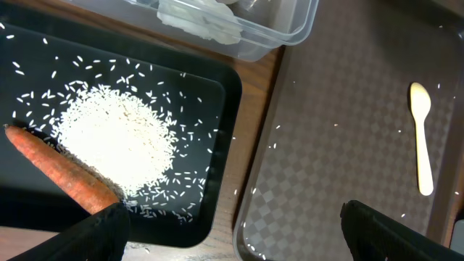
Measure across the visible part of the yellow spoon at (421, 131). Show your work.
Physical size ~ 15.9 cm
Endpoints: (420, 84), (423, 194)
Size in pixels = sqrt((423 - 420)**2 + (194 - 84)**2) = 110 px
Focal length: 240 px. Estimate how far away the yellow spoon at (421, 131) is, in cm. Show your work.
Distance = focal length * physical size / size in pixels = 240 * 15.9 / 110 = 34.7 cm
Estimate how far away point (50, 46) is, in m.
0.239
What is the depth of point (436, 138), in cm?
34.3
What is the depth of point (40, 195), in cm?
23.5
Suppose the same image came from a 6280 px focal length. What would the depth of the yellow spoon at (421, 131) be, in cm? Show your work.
Distance = focal length * physical size / size in pixels = 6280 * 15.9 / 110 = 907.7 cm
